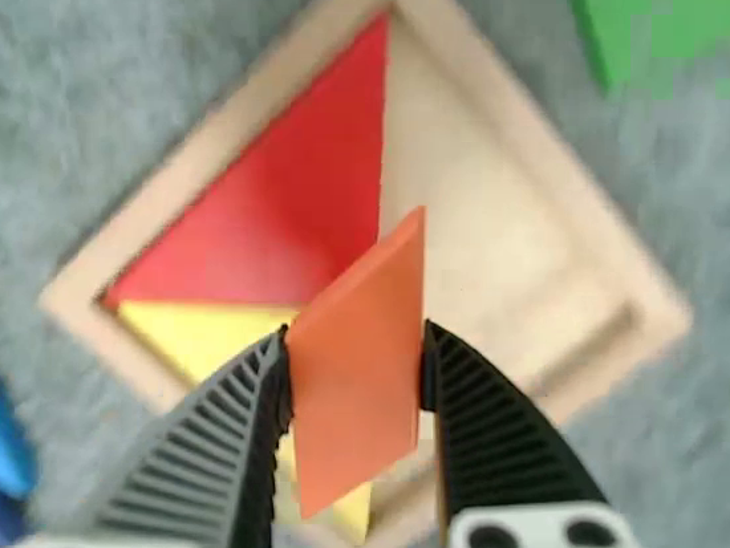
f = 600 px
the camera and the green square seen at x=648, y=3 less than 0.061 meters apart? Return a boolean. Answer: False
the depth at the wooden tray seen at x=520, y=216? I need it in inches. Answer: 6 inches
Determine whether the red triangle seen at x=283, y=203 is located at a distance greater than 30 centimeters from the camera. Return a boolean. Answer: False
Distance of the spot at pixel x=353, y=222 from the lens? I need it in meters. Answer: 0.14 meters
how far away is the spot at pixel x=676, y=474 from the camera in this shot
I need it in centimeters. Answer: 17 centimeters
